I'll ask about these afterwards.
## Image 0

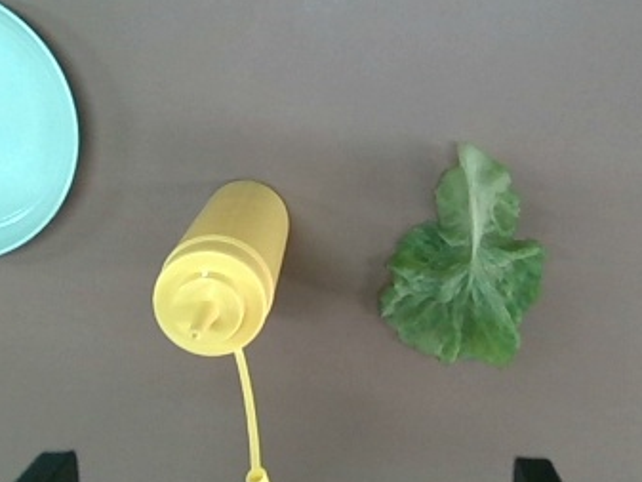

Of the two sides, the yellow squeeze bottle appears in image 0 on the left.
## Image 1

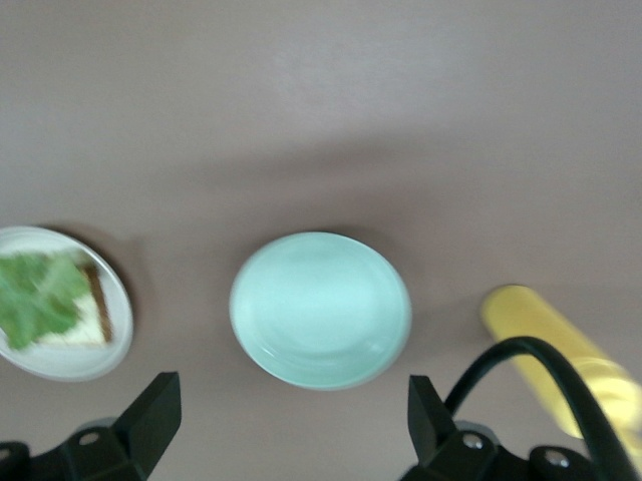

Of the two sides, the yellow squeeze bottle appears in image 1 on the right.
